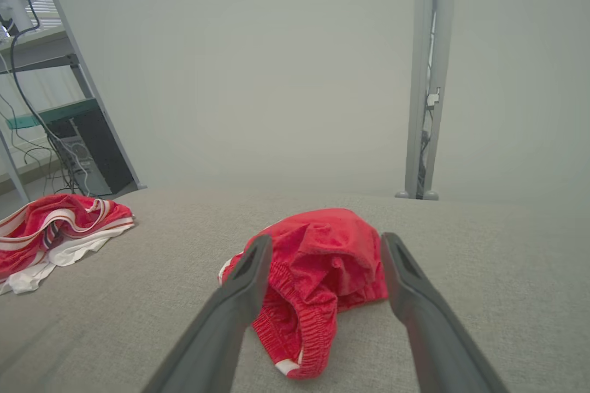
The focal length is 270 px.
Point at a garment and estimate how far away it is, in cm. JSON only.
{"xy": [62, 225], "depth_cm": 38.8}
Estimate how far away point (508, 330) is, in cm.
22.8
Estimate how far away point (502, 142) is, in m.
0.614
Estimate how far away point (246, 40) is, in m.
0.648
